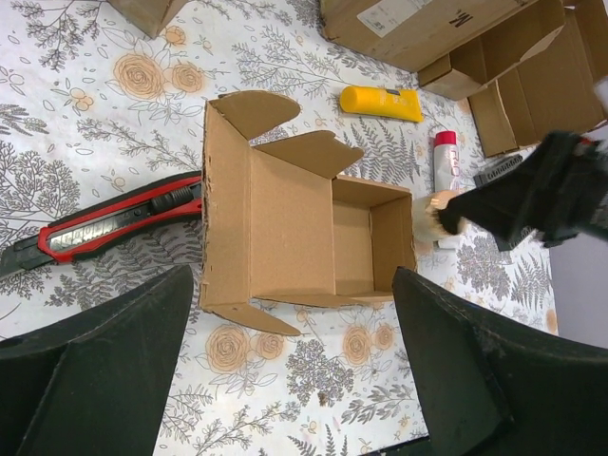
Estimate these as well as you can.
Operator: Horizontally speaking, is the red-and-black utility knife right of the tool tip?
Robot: Nope.
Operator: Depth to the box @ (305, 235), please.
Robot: Depth: 28.3 cm.
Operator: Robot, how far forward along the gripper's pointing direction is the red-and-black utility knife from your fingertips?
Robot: Something like 7.4 cm.
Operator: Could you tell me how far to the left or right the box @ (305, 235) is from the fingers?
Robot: I'd say 0.7 cm to the right.
